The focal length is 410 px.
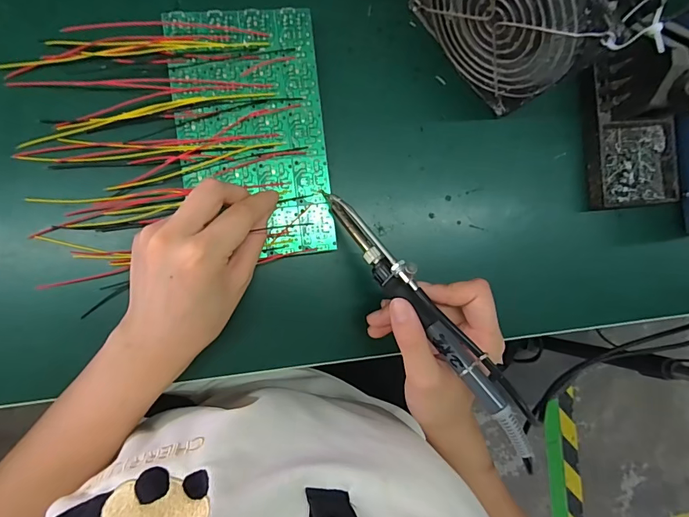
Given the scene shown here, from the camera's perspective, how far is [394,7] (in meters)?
0.331

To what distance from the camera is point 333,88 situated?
0.317 metres

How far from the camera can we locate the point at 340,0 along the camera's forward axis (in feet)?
1.054

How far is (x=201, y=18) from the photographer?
28.8 cm

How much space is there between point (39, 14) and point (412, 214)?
0.989 ft

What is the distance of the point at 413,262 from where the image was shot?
334 millimetres

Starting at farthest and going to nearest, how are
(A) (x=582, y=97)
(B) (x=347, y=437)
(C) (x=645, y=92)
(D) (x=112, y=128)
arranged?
1. (A) (x=582, y=97)
2. (C) (x=645, y=92)
3. (D) (x=112, y=128)
4. (B) (x=347, y=437)

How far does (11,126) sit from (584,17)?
0.366 meters

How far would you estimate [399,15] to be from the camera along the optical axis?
33.2 cm

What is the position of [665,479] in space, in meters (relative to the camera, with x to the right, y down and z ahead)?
(0.968, 0.670, 1.273)

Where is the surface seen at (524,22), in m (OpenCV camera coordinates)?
(0.112, -0.147, 0.266)

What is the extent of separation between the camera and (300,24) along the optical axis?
11.82 inches

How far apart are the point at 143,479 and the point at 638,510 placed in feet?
5.156

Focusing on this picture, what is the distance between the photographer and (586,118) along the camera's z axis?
1.167ft

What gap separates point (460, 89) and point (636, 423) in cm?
138.1

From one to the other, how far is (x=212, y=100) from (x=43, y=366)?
0.219 m

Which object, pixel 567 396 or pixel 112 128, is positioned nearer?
pixel 112 128

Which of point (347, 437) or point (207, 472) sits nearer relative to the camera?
point (207, 472)

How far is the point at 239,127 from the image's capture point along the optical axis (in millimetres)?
293

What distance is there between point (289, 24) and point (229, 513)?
1.000ft

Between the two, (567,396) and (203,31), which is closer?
(203,31)

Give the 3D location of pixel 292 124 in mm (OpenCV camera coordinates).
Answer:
(-38, -97, 300)

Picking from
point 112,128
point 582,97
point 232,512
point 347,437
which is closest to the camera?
point 232,512
